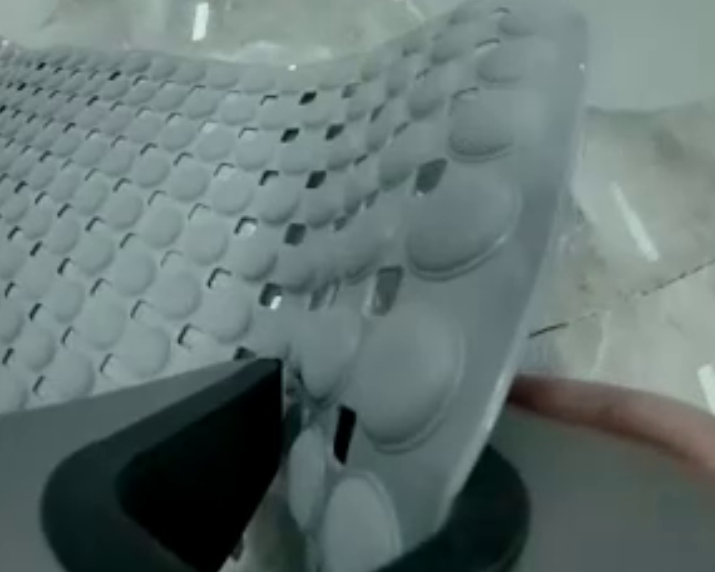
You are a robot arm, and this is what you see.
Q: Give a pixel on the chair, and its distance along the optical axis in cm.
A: I don't see any chair in this image.
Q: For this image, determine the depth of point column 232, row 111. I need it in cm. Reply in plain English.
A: Looking through the camera, point column 232, row 111 is about 19.8 centimetres away.
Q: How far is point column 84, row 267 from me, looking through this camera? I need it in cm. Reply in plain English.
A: Along the camera's viewing axis, point column 84, row 267 is 15.4 centimetres out.
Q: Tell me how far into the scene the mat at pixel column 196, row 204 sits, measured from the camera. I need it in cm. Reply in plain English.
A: By my estimate, the mat at pixel column 196, row 204 is 16.2 centimetres from the camera.
